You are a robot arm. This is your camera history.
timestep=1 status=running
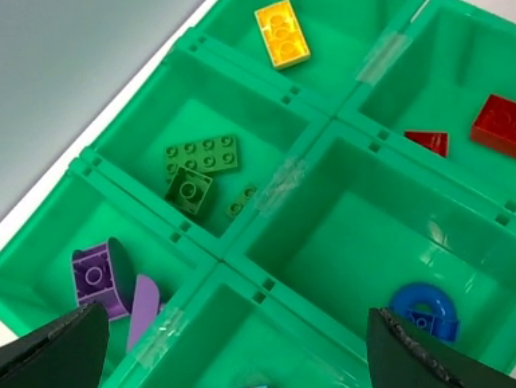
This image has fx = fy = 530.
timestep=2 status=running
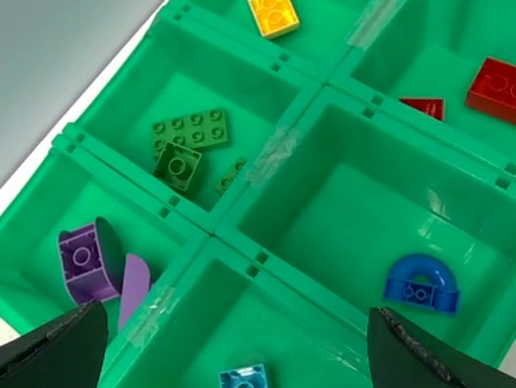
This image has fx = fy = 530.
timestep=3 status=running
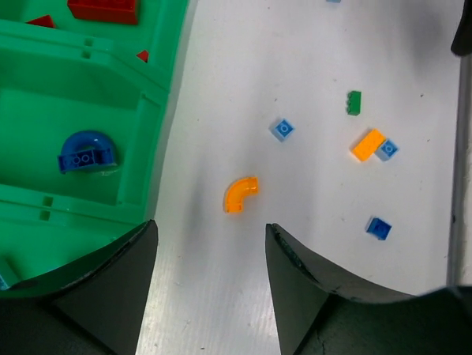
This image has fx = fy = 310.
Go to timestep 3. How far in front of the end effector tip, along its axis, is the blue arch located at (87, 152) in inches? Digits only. 4.7
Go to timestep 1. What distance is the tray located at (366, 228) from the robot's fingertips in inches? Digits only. 10.6
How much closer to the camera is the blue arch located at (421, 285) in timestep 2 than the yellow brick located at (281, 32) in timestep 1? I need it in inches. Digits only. 4.4
